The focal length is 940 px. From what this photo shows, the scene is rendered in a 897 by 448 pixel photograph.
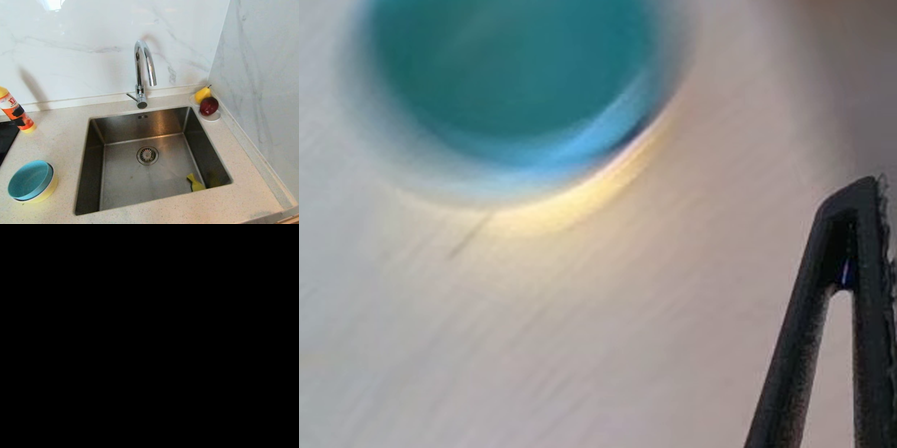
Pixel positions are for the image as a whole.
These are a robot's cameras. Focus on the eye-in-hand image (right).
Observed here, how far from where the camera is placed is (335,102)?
432mm

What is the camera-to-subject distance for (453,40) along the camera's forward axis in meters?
0.366

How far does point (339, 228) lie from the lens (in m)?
0.410

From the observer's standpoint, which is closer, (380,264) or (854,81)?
(380,264)

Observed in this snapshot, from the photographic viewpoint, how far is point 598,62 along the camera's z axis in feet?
1.136

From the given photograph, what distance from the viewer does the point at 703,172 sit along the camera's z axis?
382 mm

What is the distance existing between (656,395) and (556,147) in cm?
10.1

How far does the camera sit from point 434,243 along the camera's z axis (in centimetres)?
39.9

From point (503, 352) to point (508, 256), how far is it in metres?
0.039

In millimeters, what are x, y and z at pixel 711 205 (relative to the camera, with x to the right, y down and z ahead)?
(46, -7, 376)

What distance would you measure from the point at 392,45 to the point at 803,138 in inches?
6.24

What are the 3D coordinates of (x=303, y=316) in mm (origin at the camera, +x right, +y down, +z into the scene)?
(-111, 36, 398)

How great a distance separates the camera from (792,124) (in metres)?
0.383

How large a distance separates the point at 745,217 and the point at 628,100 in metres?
0.074

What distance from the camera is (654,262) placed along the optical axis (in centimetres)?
37.4
